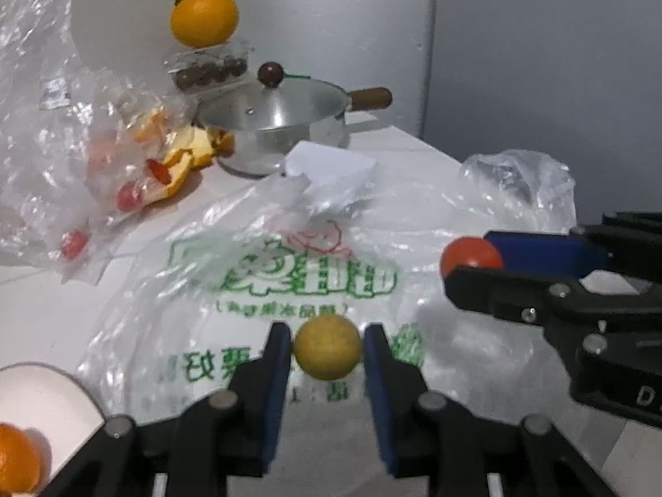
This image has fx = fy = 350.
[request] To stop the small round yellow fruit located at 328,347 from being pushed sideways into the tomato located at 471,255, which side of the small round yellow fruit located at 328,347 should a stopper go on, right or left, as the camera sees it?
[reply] right
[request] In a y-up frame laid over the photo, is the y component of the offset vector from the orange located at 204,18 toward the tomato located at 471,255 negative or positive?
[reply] negative
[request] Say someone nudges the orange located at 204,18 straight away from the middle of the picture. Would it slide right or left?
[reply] left
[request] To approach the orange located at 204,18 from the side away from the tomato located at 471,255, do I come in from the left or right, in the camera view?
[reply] left
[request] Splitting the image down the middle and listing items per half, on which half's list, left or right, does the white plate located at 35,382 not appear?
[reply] right
